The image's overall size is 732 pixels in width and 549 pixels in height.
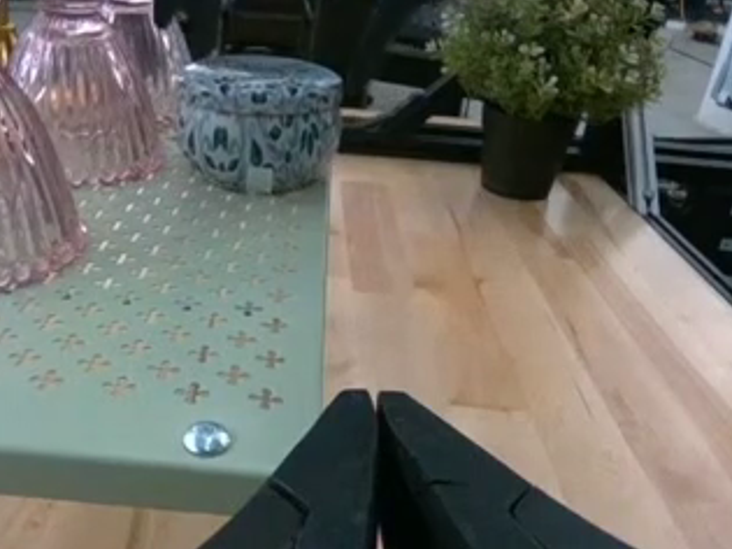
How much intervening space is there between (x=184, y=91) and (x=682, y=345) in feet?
1.170

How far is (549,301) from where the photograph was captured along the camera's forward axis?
1.712 feet

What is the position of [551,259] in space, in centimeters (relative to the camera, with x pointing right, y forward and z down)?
(13.9, 58.2, -1.1)

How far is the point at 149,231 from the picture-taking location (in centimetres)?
23.7

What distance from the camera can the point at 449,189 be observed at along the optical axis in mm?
695

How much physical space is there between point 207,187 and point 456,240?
1.113 feet

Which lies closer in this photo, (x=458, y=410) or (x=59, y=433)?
(x=59, y=433)

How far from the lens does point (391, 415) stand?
96mm

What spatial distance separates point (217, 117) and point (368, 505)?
8.60 inches

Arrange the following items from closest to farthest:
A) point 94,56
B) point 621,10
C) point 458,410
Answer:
point 94,56, point 458,410, point 621,10

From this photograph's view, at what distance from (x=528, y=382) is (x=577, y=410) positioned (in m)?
0.032

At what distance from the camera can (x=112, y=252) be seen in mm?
220

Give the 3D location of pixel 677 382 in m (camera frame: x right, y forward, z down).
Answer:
(0.180, 0.450, 0.063)

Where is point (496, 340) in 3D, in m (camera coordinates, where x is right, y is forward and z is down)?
(0.078, 0.465, 0.041)

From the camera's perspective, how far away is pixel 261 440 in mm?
150

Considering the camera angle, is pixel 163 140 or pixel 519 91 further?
pixel 519 91

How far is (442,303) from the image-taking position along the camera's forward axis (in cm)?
50.0

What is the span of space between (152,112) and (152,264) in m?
0.098

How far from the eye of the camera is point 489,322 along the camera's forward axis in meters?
0.485

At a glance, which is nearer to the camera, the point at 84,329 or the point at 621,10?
the point at 84,329

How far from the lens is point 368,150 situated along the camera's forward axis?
0.758 metres

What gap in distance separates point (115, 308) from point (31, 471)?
0.057 meters

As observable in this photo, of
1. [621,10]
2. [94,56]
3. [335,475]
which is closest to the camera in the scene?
[335,475]
